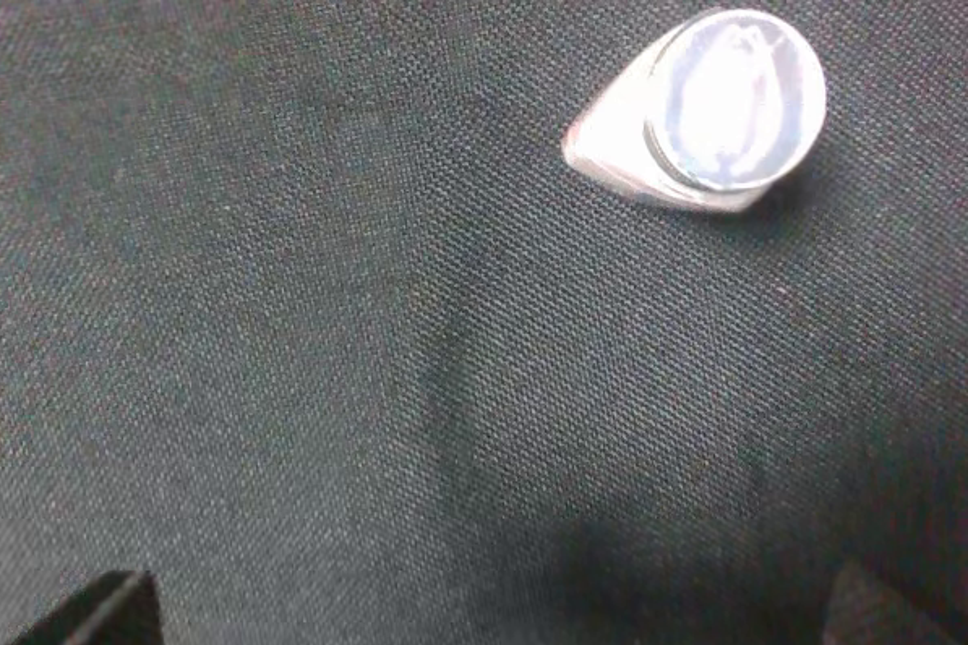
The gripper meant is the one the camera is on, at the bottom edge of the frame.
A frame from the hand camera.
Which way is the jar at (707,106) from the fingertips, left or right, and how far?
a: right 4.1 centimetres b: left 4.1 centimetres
a: right 4.1 centimetres
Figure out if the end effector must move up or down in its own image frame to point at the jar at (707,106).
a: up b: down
a: up
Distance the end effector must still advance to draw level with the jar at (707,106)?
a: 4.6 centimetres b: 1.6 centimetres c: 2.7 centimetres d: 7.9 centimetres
d: 7.9 centimetres
